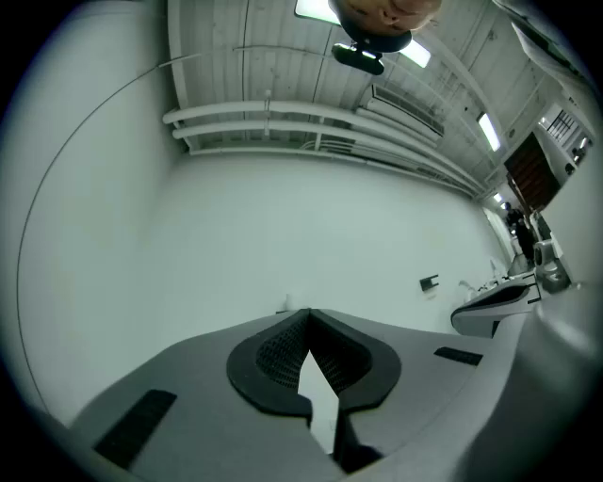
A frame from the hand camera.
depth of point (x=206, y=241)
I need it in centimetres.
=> 82.0
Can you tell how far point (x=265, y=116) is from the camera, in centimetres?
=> 104.4
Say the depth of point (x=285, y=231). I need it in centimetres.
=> 94.4
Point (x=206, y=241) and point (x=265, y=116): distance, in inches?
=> 48.2
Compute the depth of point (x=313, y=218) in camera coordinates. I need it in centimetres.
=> 103.0
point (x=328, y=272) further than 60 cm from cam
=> yes
